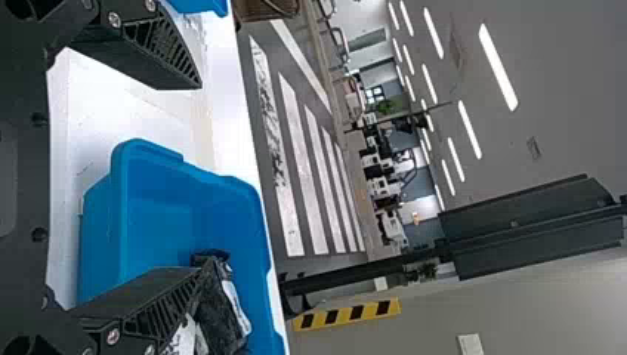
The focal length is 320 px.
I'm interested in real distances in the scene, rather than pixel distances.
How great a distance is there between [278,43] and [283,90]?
98.4 cm

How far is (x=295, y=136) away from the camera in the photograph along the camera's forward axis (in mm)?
3779

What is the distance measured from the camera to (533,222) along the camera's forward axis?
1430 mm

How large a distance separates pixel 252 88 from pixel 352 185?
14.853ft

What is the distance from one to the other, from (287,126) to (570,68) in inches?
108.41

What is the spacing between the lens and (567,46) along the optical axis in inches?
111.17

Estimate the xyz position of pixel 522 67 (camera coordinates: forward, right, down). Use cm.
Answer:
(367.3, 235.5, -125.6)

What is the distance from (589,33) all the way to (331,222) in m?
3.21

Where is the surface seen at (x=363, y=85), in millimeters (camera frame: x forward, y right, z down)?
(7714, 1070, -2188)

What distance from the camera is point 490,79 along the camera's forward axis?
4.72 meters

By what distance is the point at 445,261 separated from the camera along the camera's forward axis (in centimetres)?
151.0

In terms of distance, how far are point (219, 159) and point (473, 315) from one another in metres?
2.12

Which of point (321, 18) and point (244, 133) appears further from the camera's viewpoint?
point (321, 18)

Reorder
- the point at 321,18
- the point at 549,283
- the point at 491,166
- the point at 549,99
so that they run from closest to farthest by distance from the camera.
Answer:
the point at 549,283 < the point at 549,99 < the point at 491,166 < the point at 321,18

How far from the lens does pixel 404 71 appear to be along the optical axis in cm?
734.0

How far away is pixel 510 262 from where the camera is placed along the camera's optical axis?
151.4 cm

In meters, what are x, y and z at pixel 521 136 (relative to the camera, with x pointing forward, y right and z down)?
(4.252, 2.703, -0.524)

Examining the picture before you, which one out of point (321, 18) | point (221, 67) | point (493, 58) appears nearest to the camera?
point (221, 67)

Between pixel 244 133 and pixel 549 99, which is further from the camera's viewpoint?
pixel 549 99

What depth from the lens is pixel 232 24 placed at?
0.78 m

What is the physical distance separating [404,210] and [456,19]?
518.9 cm

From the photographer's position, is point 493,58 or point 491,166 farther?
point 491,166

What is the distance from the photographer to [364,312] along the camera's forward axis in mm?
2254
